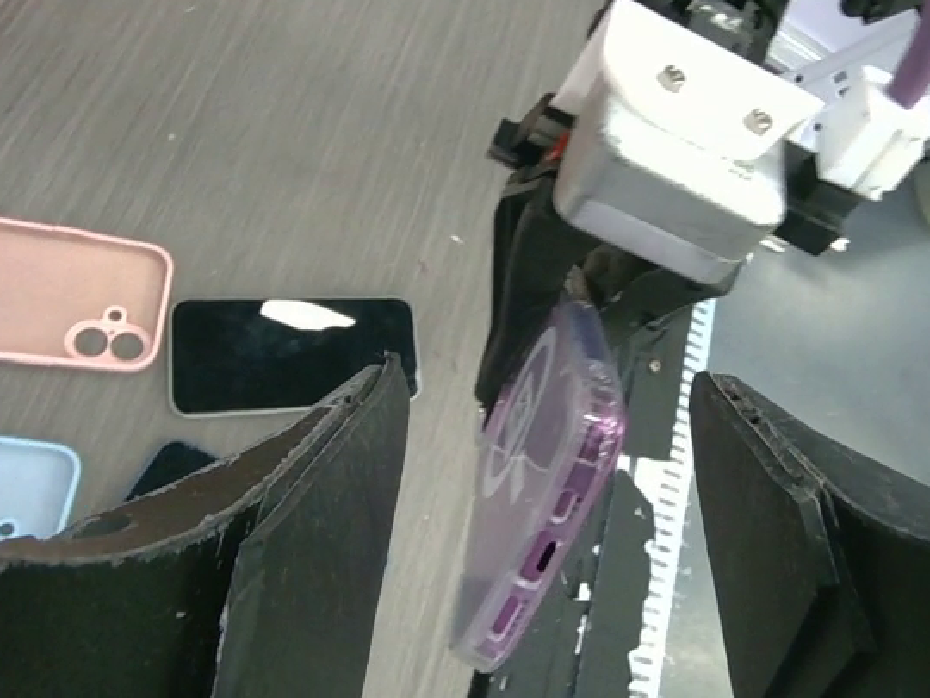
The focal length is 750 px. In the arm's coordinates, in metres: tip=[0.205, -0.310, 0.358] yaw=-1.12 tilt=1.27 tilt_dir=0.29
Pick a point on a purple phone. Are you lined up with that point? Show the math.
Purple phone: at (527, 490)
Going straight down, the gripper lands at: (281, 502)
Gap right in the image: about 0.015 m
Gap up in the image: about -0.017 m
Image right, in the arm's axes = (cos(yaw), sin(yaw)) = (cos(-1.12), sin(-1.12)) = (0.436, -0.900)
Image up, in the arm's axes = (-sin(yaw), cos(yaw)) = (0.900, 0.436)
Move = gap right * image right + gap up * image up = 0.015 * (0.436, -0.900) + (-0.017) * (0.900, 0.436) = (-0.009, -0.021) m
New position = tip + move = (0.205, -0.310) + (-0.009, -0.021) = (0.196, -0.331) m
Distance to move = sqrt((-0.009)^2 + (-0.021)^2) = 0.023 m
Lined up (within 0.02 m)? 0.023 >= 0.02, so no
